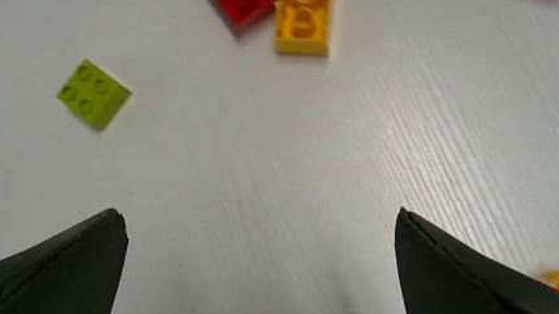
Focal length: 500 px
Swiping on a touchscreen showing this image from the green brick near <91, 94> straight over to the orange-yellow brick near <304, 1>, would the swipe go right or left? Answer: right
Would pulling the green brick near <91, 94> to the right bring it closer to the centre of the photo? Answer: yes
